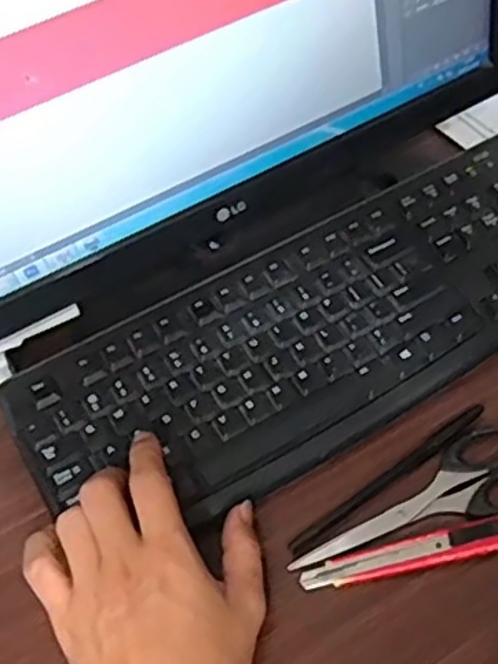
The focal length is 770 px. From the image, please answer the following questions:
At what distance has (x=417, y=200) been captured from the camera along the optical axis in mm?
556

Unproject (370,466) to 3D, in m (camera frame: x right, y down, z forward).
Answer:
(0.074, 0.082, 0.457)

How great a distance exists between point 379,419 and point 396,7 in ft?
0.81

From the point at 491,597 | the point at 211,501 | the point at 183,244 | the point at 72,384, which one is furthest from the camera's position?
the point at 183,244

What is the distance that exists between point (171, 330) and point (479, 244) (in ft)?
0.72

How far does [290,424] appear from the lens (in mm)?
473

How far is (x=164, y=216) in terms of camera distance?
0.48 m

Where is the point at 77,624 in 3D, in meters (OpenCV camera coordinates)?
(-0.084, 0.145, 0.379)

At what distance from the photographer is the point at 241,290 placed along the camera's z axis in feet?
1.74

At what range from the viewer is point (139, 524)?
0.39 meters

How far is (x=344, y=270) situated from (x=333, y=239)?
0.03 metres

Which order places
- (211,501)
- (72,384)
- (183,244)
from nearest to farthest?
1. (211,501)
2. (72,384)
3. (183,244)

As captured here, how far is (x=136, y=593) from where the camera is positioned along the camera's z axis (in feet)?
1.22

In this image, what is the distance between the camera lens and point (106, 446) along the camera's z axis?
47.4cm

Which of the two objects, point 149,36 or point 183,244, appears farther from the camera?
point 183,244

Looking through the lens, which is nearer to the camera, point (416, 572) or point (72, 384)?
point (416, 572)

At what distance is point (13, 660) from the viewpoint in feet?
1.41

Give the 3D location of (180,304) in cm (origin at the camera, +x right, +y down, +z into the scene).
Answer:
(-4.4, -1.7, 52.9)

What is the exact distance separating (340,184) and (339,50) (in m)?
0.14

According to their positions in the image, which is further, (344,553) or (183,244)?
(183,244)

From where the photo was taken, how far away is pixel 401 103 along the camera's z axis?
51.5cm

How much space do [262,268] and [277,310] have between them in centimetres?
3.7

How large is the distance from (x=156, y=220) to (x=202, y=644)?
0.820 ft
